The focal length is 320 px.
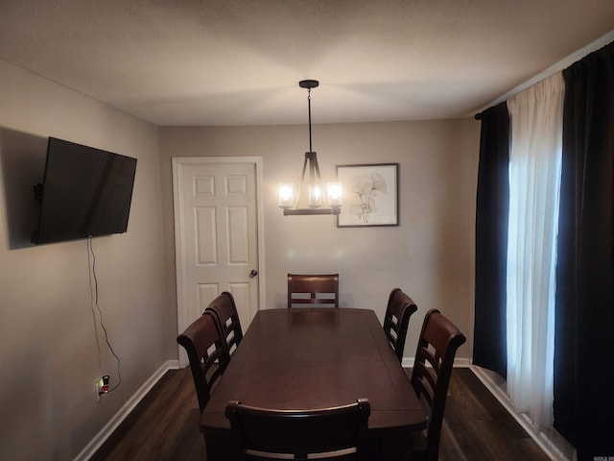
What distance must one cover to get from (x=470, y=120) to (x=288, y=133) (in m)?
1.70

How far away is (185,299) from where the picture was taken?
3.20 metres

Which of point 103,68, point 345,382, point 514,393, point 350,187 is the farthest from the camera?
point 350,187

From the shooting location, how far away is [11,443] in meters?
1.58

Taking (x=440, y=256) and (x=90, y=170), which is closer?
(x=90, y=170)

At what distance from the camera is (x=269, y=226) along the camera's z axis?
10.3 ft

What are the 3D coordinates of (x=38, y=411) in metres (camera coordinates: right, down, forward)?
(-1.44, 0.97, 1.74)

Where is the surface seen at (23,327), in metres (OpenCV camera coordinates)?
(-1.46, 0.50, 1.67)

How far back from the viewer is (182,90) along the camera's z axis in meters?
2.14

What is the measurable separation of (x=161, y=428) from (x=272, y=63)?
99.9 inches

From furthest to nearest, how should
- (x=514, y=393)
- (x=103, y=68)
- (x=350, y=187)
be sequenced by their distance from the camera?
1. (x=350, y=187)
2. (x=514, y=393)
3. (x=103, y=68)

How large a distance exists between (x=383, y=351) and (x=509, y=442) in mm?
1212

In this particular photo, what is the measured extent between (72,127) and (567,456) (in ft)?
11.8

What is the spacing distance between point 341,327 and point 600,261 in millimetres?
1414

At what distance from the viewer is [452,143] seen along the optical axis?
304 centimetres

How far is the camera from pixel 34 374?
5.65ft

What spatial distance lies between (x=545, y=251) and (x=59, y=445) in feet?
10.1

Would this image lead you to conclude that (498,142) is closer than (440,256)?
Yes

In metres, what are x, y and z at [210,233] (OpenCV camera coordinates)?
(-0.95, 0.03, 3.18)

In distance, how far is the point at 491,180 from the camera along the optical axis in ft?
8.42

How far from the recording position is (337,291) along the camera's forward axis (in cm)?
267

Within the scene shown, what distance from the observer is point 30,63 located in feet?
5.51
